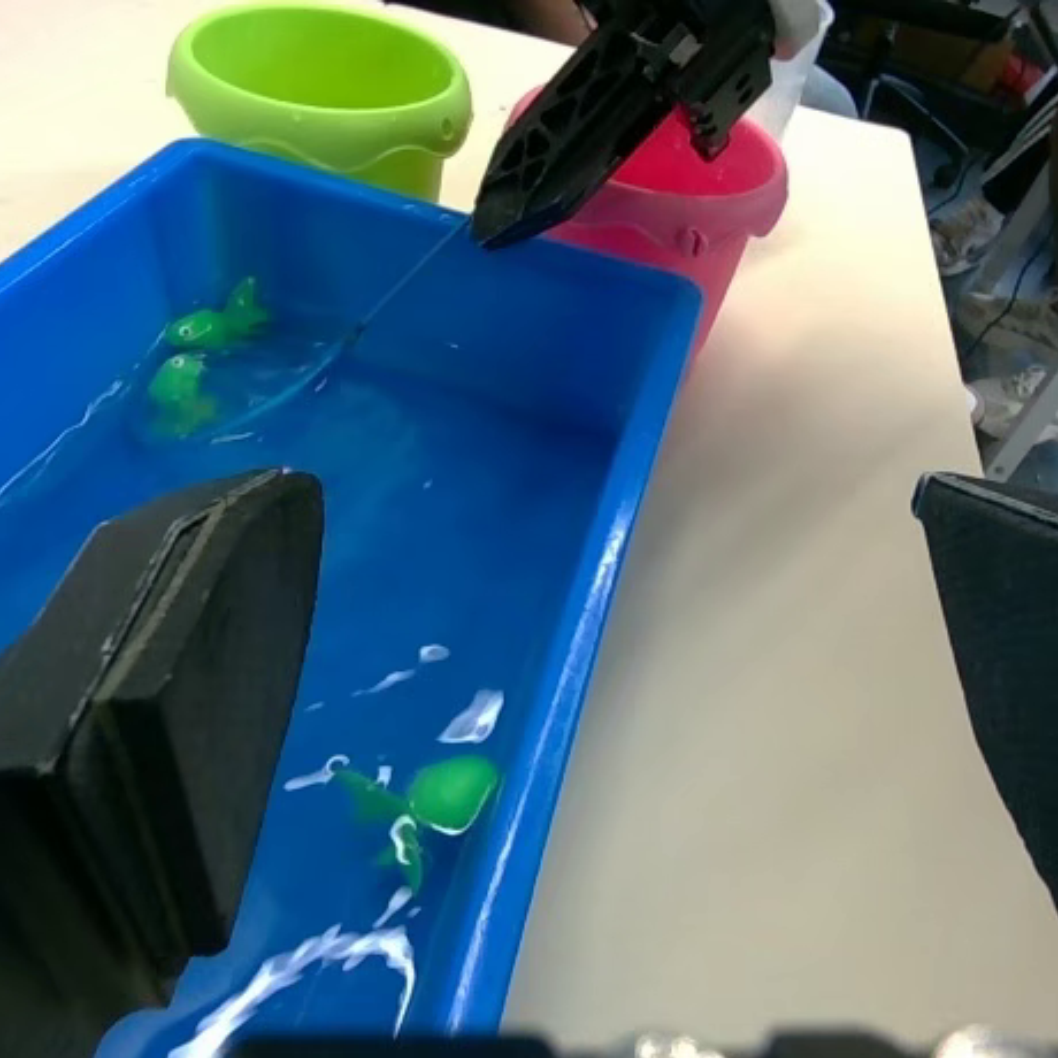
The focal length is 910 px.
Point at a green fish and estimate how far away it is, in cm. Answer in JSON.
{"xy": [210, 327], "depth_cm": 32.4}
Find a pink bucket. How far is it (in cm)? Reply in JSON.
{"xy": [681, 212], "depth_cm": 30.0}
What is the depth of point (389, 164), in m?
0.32
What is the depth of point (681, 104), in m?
0.27
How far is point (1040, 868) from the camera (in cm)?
7.8
